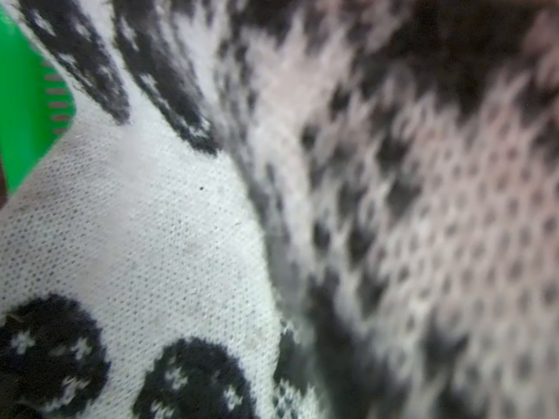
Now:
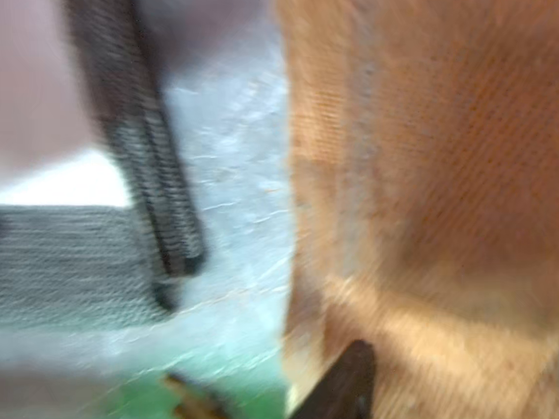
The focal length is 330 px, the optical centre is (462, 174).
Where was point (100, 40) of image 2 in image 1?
out of view
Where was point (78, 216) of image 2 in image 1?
out of view
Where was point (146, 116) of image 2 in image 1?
out of view
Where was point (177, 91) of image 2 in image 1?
out of view
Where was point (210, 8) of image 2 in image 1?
out of view
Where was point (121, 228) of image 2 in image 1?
out of view
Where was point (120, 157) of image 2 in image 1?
out of view
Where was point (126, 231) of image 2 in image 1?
out of view
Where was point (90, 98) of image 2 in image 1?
out of view
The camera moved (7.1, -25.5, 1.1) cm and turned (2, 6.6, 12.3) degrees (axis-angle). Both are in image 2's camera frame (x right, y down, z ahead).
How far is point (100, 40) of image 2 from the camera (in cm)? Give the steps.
Match in image 1: out of view, so can't triangulate
Depth by eye: about 11.6 cm
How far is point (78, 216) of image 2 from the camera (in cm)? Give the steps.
Match in image 1: out of view, so can't triangulate
Depth by eye: about 12.4 cm
